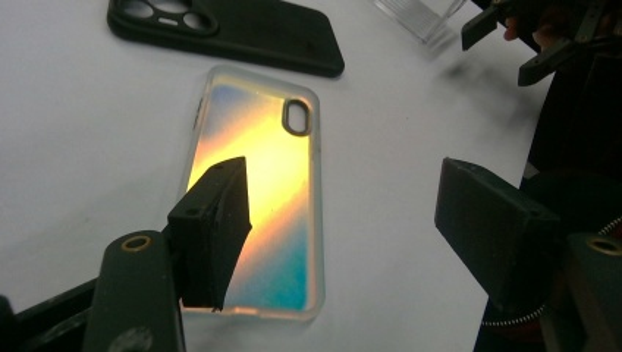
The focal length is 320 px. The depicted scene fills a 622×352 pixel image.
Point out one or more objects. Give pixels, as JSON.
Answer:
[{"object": "iridescent clear-rimmed phone case", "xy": [257, 182]}]

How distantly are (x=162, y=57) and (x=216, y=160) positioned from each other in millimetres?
80

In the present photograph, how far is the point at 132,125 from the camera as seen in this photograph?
16.8cm

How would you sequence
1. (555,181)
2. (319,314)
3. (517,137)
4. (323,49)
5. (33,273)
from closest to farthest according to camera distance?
(33,273) → (319,314) → (323,49) → (555,181) → (517,137)

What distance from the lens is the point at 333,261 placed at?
0.569 feet

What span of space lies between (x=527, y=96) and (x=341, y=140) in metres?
0.306

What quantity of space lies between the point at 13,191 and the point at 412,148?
0.238m

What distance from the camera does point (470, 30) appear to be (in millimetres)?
305

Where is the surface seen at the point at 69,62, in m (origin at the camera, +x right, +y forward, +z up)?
(-0.132, 0.172, 0.062)

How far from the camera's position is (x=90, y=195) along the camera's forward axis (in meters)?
0.143

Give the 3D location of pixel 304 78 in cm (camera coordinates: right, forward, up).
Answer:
(-0.5, 24.2, 7.4)

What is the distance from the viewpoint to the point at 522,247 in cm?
7.1

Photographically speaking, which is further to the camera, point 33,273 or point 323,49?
point 323,49

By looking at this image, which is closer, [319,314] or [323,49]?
[319,314]

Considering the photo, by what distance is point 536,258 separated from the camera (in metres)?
0.072

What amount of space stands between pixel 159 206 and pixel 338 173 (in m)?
0.107

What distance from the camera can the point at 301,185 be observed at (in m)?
0.191

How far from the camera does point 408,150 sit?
24.8cm
